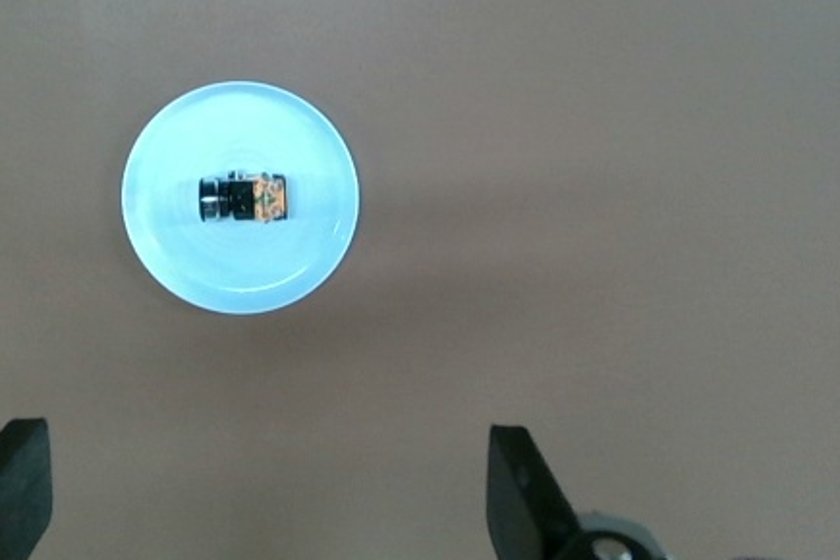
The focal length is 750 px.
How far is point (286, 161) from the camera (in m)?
0.594
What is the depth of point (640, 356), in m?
0.640
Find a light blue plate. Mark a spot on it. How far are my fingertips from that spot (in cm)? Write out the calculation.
Where the fingertips would meet: pixel (276, 443), depth: about 16.4 cm
Light blue plate: pixel (228, 265), depth: about 60.5 cm
Ahead = object depth - fingertip depth = 60.5 - 16.4 = 44.1 cm
Right of the fingertips: about -6.7 cm
Down from the fingertips: about 1.7 cm
Straight-line distance = sqrt(ahead^2 + right^2 + down^2) = sqrt(44.1^2 + (-6.7)^2 + 1.7^2) = 44.6 cm
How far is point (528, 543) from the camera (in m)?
0.120
